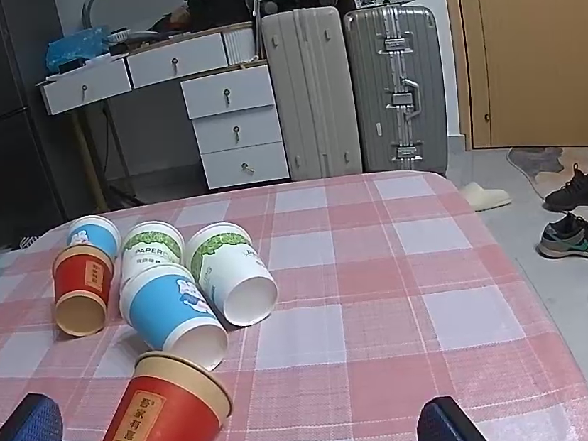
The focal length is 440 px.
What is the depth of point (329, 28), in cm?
137.2
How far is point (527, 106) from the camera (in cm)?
178.6
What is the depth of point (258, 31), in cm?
146.2
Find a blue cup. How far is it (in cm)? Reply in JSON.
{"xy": [166, 308], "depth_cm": 33.6}
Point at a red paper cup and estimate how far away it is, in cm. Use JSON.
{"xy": [174, 407], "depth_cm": 24.3}
